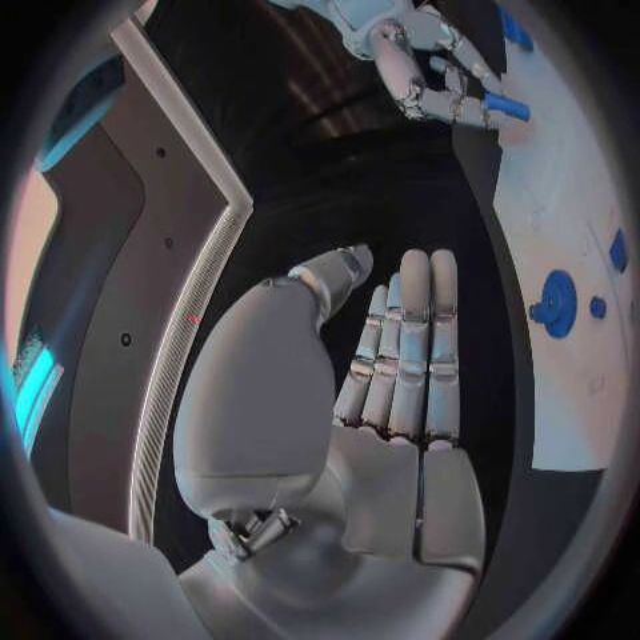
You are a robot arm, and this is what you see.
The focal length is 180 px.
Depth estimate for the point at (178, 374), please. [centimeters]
~107.9 cm
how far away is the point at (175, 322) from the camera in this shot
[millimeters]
~1124 mm
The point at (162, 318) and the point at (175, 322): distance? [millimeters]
~120 mm
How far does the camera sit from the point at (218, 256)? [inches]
~55.8 in
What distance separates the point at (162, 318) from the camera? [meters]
~1.073 m
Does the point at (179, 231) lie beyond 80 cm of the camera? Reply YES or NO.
YES
